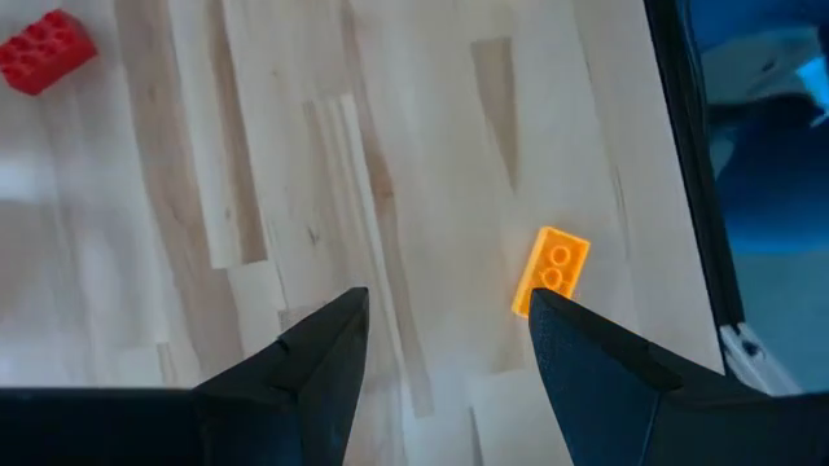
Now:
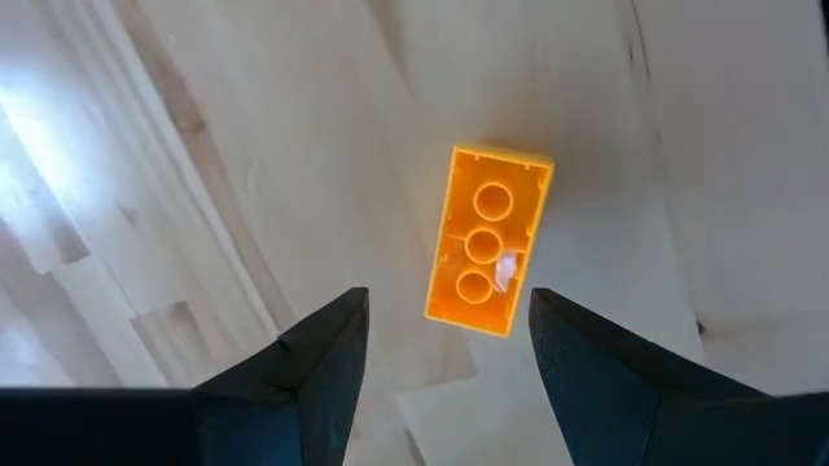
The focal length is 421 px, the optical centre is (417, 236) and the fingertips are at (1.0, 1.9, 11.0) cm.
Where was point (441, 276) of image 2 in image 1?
[528, 290]
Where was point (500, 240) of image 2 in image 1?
[560, 275]
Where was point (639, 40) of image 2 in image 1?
[619, 189]
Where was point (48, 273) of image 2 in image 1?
[222, 269]
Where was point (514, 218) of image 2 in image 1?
[569, 266]
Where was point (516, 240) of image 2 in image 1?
[567, 277]
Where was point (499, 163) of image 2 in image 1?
[565, 238]
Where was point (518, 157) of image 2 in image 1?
[574, 236]
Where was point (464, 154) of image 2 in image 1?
[550, 230]
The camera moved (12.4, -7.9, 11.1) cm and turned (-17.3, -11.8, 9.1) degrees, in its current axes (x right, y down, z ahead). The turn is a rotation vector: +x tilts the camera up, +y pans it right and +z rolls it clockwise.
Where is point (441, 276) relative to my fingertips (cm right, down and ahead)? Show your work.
Match in image 1: (528, 290)
Lens distortion: small
Corrected for the turn = (528, 290) rotated by (17.3, 11.8, -9.1) degrees = (628, 133)
Parallax in x = 628 - 441 = 187 px
Pixels from centre = 628 - 417 = 211 px
Depth = (focal length · move right - pixels from centre · move ahead) / parallax = (421 · 12.4 - 211 · 11.1) / 187 = (5220.4 - 2342.1) / 187 = 2878.3 / 187 = 15.4 cm
Right of the camera = (x - centre x) · depth / focal length = (441 - 417) · 15.4 / 421 = 0.9 cm
Down from the camera = (y - centre y) · depth / focal length = (276 - 236) · 15.4 / 421 = 1.5 cm
Offset = (right, down, depth) - fingertips = (0.9, 1.5, 15.4) - (1.0, 1.9, 11.0) = (-0.1, -0.4, 4.4) cm
Between the fingers? no
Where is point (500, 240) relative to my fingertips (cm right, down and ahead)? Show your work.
Match in image 1: (560, 275)
Lens distortion: small
Corrected for the turn = (560, 275) rotated by (17.3, 11.8, -9.1) degrees = (666, 110)
Parallax in x = 666 - 500 = 166 px
Pixels from centre = 666 - 417 = 249 px
Depth = (focal length · move right - pixels from centre · move ahead) / parallax = (421 · 12.4 - 249 · 11.1) / 166 = (5220.4 - 2763.9) / 166 = 2456.5 / 166 = 14.8 cm
Right of the camera = (x - centre x) · depth / focal length = (500 - 417) · 14.8 / 421 = 2.9 cm
Down from the camera = (y - centre y) · depth / focal length = (240 - 236) · 14.8 / 421 = 0.1 cm
Offset = (right, down, depth) - fingertips = (2.9, 0.1, 14.8) - (1.0, 1.9, 11.0) = (1.9, -1.8, 3.8) cm
Between the fingers? no
